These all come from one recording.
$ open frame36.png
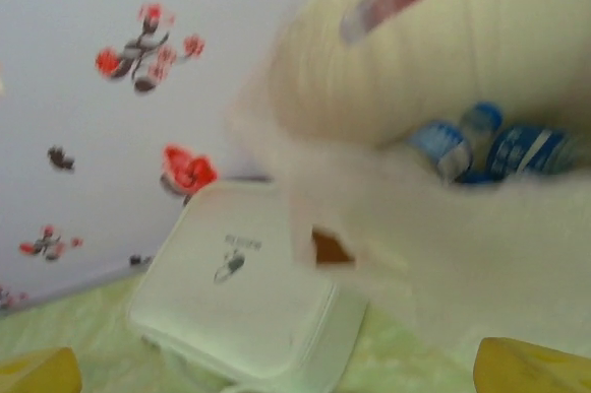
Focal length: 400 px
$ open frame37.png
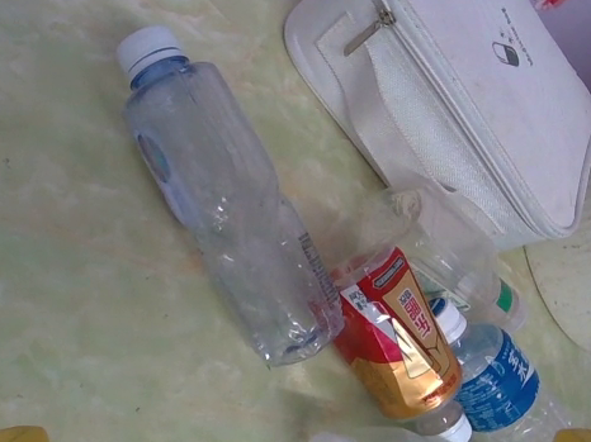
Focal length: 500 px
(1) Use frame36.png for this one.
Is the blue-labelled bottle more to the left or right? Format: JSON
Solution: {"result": "right"}
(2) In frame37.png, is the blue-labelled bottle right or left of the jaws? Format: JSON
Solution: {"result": "left"}
